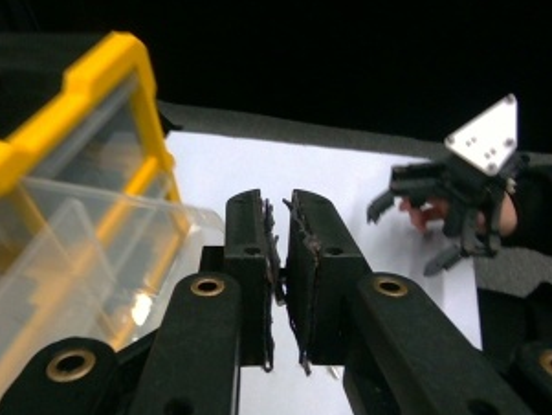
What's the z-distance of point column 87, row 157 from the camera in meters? 0.252
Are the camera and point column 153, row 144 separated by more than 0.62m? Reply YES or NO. NO.
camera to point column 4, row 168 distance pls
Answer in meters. 0.176
